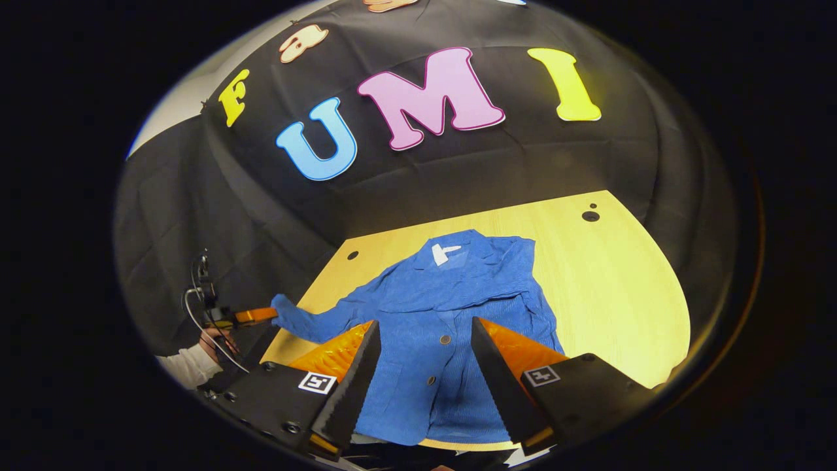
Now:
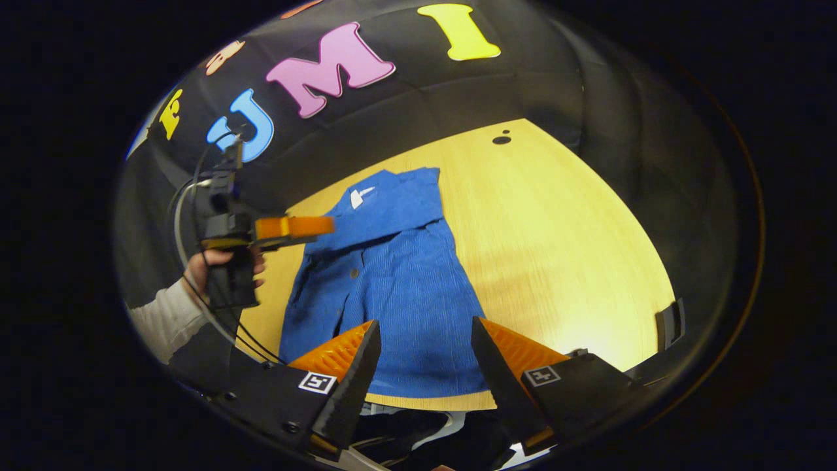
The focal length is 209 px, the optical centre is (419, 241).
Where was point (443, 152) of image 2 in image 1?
[534, 220]
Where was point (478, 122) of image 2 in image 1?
[567, 189]
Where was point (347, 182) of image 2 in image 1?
[427, 231]
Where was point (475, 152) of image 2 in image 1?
[566, 227]
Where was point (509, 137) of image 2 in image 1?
[597, 214]
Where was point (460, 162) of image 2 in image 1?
[552, 236]
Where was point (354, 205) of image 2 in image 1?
[438, 262]
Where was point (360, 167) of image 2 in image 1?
[443, 216]
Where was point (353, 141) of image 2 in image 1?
[442, 188]
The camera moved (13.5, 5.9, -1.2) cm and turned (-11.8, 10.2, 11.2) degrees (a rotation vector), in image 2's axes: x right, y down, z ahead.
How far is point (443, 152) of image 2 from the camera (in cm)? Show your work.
In image 1: (534, 220)
Lens distortion: too large to triangulate
Estimated depth ≈ 57.6 cm
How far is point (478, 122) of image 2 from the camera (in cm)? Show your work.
In image 1: (567, 189)
Lens distortion: too large to triangulate
Estimated depth ≈ 56.7 cm
